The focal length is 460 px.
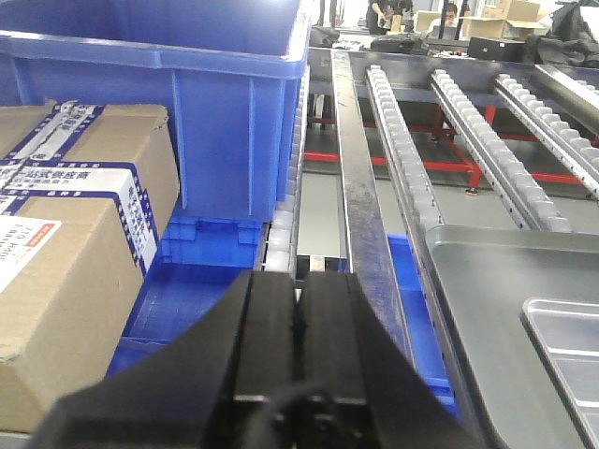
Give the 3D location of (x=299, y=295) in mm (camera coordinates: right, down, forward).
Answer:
(3, 21, 108)

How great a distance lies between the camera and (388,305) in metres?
0.38

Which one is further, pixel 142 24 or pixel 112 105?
pixel 142 24

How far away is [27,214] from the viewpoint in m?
0.28

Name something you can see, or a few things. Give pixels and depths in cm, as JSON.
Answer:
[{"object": "carton", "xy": [65, 242], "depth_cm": 23.7}]

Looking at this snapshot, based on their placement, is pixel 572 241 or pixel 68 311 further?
pixel 572 241

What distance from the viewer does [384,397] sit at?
7.1 centimetres

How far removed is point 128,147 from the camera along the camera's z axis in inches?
11.98

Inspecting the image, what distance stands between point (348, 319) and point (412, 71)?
1072mm

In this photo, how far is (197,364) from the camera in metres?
0.07

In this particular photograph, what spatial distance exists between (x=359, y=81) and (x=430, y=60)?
16.5 centimetres

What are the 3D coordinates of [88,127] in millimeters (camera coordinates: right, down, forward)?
(-141, -54, 330)

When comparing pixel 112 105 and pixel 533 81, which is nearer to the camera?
pixel 112 105

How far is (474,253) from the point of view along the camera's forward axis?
44.5cm

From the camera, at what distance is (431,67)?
1.07 metres

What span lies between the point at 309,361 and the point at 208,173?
0.35 metres

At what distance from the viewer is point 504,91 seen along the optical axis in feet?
3.47

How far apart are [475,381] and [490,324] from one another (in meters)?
0.07
